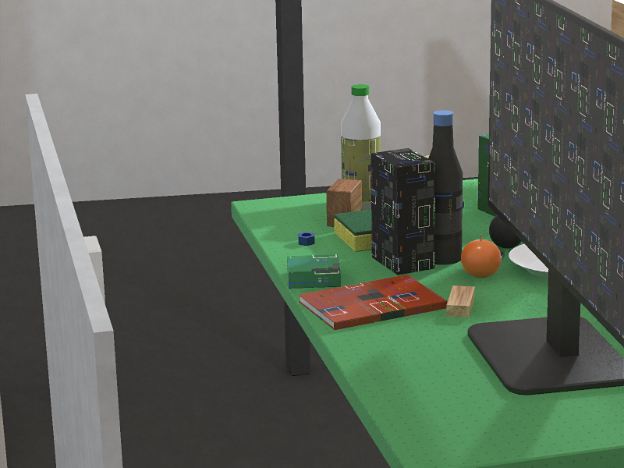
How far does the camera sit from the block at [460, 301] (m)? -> 2.14 metres
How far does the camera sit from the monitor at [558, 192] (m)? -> 1.89 metres
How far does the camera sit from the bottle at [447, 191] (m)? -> 2.29 metres
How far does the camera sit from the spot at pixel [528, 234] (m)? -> 2.03 metres
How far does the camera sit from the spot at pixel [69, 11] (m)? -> 5.58 metres
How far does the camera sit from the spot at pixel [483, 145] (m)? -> 2.54 metres
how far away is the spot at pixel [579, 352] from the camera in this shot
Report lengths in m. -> 1.98 metres
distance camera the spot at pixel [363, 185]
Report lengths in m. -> 2.58 metres
